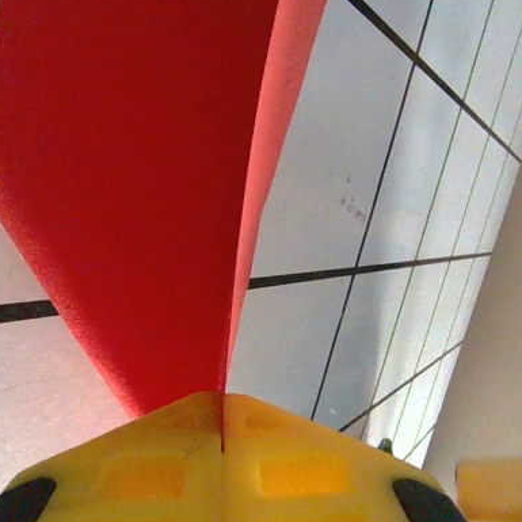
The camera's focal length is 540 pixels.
How far sideways must you move the gripper to be aligned with the paper @ <143, 140>?

Left: 0.016 meters.

What is the depth gap between the gripper fingertips and the paper @ <143, 140>, along the approach direction only?
[a] 0.044 meters [b] 0.085 meters

a

